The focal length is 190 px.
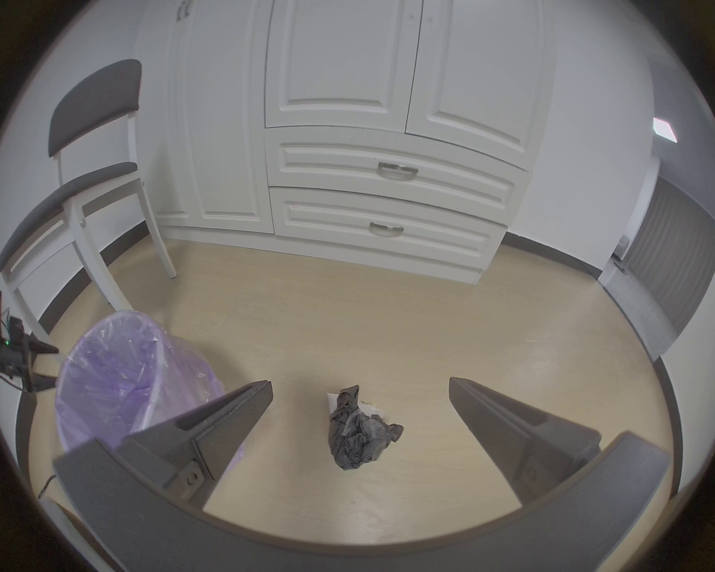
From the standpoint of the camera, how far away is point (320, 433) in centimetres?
30.1

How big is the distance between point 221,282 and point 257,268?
0.138m

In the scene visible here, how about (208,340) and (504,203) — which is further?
(504,203)

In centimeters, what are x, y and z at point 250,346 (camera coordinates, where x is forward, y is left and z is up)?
(42.1, 25.9, -14.7)

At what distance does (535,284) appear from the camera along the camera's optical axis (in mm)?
775

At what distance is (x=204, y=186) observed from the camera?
0.563 m

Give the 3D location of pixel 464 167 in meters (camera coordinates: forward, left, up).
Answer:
(0.437, -0.293, 0.328)

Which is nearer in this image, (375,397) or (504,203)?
(375,397)

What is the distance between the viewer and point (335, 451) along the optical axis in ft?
0.640

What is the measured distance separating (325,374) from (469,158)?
65.7 centimetres

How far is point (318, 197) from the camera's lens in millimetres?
563

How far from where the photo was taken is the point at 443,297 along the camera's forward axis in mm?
629

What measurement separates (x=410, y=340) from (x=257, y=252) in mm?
659

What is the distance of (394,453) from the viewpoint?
283mm

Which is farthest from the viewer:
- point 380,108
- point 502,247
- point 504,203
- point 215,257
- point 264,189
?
point 502,247

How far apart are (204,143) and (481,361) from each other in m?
1.108

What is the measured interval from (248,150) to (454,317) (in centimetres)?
83.7

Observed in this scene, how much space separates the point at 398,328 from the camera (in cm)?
51.3

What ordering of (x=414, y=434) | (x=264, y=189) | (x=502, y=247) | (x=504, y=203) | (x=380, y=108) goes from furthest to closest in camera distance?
(x=502, y=247) > (x=264, y=189) > (x=504, y=203) > (x=380, y=108) > (x=414, y=434)

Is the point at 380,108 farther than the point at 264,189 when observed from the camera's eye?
No

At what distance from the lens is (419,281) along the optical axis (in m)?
0.682

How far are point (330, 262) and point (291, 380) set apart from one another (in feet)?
1.481

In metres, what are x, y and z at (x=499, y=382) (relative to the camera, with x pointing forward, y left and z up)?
(0.396, -0.364, -0.246)
